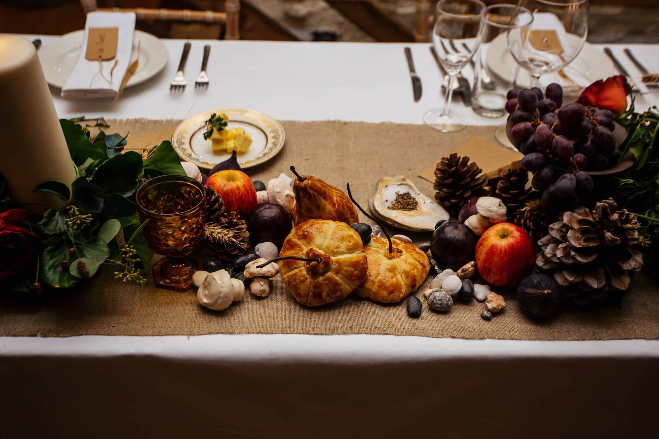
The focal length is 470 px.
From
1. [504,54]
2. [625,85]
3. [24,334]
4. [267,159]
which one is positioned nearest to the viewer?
[24,334]

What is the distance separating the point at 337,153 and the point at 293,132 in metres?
0.13

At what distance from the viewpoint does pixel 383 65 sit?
4.42 feet

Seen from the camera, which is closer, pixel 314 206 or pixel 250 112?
pixel 314 206

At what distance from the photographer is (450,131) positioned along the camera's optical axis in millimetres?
1099

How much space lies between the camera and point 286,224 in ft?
2.50

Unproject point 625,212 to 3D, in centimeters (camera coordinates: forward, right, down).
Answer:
(62, 39, -1)

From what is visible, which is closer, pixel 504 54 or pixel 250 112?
pixel 250 112

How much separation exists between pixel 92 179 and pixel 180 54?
2.53ft

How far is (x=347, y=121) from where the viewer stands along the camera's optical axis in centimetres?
113

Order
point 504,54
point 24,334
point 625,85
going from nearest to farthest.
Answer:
point 24,334 → point 625,85 → point 504,54

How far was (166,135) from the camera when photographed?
3.42ft

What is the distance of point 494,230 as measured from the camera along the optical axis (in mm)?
722

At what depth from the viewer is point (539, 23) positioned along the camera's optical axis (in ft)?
3.36

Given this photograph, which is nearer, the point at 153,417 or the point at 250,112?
the point at 153,417

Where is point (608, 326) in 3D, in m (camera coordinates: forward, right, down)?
(0.67, 0.40, 0.15)

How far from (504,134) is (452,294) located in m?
0.55

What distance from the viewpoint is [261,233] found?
753 millimetres

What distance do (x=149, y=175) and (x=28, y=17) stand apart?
7.69 ft

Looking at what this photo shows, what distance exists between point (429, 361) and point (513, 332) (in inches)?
5.0

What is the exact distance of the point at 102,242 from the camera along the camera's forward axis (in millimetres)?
652

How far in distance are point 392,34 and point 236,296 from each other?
7.02 ft

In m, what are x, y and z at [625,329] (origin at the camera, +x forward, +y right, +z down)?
(0.66, 0.42, 0.16)
